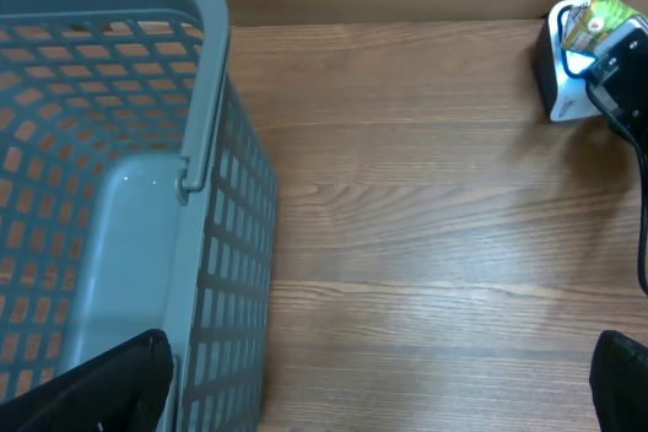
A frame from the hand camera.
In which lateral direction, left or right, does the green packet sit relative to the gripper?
right
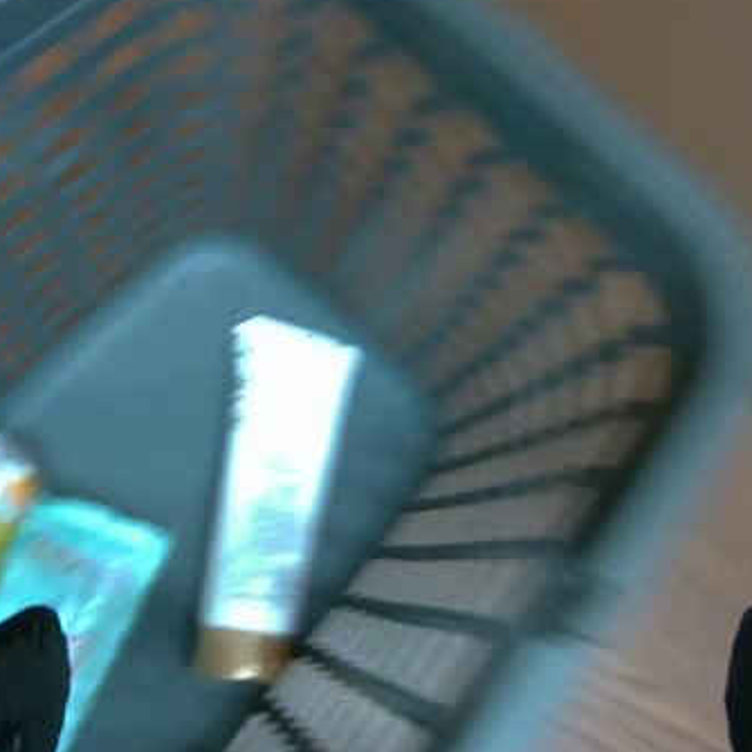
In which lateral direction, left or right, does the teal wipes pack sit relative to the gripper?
left
